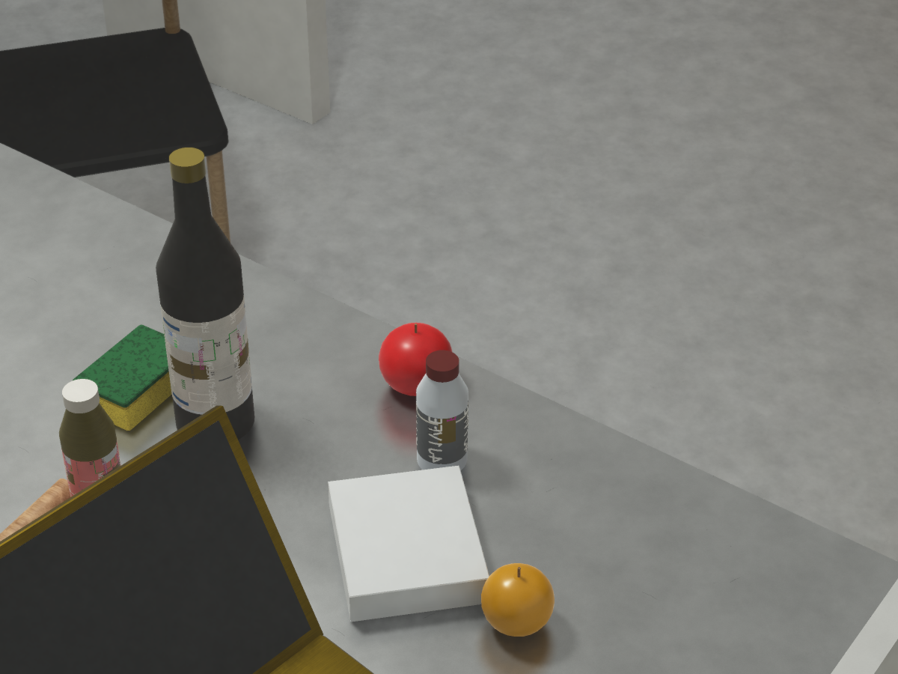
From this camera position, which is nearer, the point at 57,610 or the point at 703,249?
the point at 57,610

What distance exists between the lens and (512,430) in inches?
64.45

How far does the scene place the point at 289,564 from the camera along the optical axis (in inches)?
55.14

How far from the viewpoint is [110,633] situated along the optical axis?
4.249 feet

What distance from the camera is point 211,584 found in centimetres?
135.2

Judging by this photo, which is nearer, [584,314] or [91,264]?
[91,264]

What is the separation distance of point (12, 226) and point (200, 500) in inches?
26.37

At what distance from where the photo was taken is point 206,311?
151.6 centimetres

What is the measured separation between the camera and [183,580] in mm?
1336

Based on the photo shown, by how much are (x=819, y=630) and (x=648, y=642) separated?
14.7 cm

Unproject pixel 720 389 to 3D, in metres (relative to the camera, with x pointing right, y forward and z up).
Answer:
(0.491, 3.082, -0.095)

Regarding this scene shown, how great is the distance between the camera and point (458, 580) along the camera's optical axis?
1442 mm

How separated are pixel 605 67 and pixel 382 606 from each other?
8.871ft

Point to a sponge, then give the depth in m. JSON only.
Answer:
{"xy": [132, 377], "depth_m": 1.639}

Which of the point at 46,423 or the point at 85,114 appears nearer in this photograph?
the point at 46,423

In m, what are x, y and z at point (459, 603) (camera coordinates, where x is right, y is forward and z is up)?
(0.009, 1.457, -0.228)

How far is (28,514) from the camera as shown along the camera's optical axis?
1509mm

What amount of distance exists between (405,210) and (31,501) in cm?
202.4
